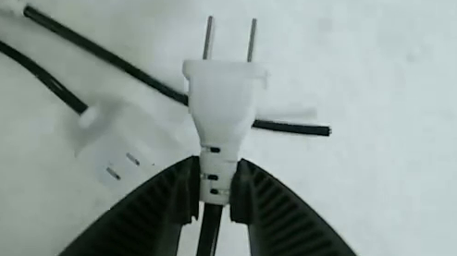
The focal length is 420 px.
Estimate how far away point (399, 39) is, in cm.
16.2
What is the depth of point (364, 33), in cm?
16.2
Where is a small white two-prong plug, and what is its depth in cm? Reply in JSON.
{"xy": [225, 88], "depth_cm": 12.4}
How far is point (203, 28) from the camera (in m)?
0.16
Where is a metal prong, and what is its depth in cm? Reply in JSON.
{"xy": [253, 21], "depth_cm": 15.8}
